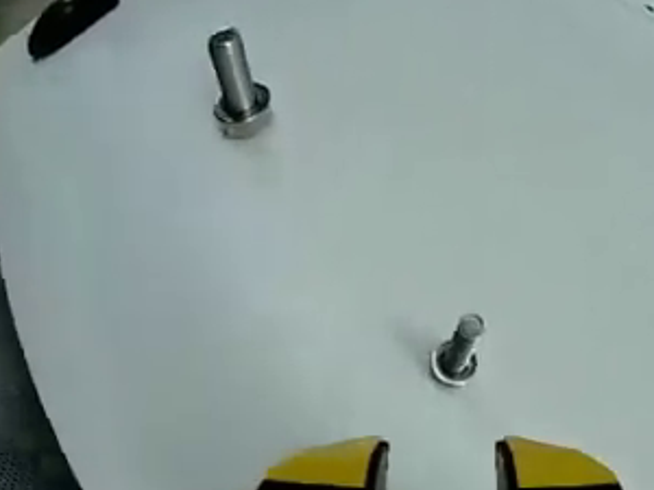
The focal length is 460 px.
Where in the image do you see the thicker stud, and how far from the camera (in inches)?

(236, 79), 9.9 inches

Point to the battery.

can't see any battery

